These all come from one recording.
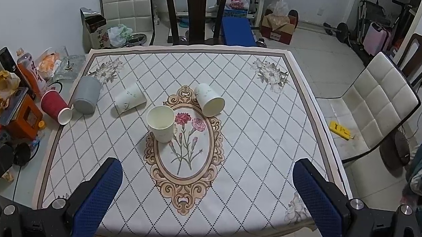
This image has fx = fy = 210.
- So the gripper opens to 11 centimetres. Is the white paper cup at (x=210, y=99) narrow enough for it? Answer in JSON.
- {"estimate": true}
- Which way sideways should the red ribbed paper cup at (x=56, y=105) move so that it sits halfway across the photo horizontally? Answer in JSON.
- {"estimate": "right"}
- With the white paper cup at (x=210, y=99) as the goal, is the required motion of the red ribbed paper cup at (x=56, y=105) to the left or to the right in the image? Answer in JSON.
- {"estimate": "right"}
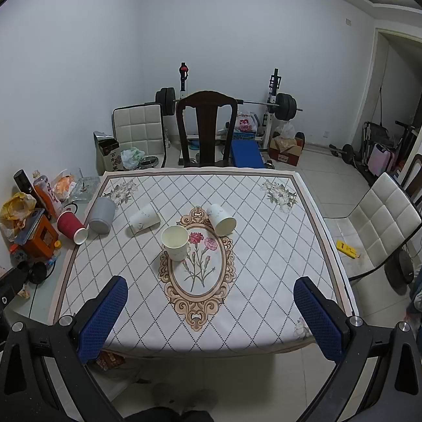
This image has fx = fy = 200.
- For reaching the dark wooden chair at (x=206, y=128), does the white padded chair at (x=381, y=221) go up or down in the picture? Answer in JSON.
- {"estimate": "up"}
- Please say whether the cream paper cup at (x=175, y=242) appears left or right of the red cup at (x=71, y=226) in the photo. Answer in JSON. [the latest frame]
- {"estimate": "right"}
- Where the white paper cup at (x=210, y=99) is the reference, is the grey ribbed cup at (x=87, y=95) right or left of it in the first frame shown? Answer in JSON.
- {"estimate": "left"}
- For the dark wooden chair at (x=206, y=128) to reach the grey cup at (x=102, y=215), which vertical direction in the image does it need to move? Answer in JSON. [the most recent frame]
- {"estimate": "down"}
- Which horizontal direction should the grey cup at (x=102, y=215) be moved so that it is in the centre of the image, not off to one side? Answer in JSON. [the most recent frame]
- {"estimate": "right"}
